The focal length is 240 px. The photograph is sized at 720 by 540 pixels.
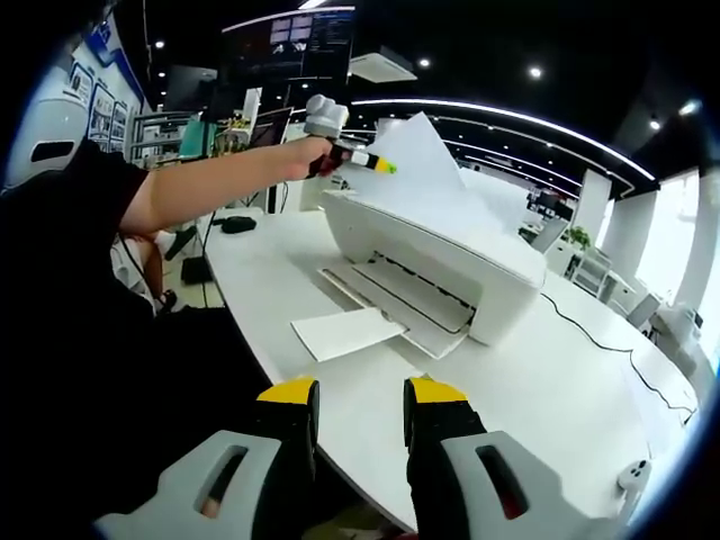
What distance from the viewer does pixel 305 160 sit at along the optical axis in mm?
350

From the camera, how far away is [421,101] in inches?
139.56

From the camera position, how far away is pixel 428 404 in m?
0.08

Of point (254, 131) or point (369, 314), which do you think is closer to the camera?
point (369, 314)

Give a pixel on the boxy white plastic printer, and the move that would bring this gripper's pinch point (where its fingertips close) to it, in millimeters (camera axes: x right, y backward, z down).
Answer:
(450, 261), offset (104, -160, -69)

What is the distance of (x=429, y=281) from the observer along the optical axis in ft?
1.42

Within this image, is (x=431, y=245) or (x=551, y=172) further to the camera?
(x=551, y=172)

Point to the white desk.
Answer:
[563,383]

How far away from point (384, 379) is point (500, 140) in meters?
6.17

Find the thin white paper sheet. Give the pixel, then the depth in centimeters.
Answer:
(433, 181), 41.3 centimeters

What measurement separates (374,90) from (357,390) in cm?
535.2

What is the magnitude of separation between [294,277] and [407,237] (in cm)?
21.8

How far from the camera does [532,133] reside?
10.574 ft

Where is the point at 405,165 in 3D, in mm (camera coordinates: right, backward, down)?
(86, -409, -201)

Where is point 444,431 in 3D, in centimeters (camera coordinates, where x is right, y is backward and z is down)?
(2.8, -6.2, 5.3)

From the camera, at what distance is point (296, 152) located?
336 mm

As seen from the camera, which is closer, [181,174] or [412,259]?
[181,174]

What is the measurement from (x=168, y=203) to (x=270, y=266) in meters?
0.24

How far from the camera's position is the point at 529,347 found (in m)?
0.34

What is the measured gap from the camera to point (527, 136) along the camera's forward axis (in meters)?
3.35
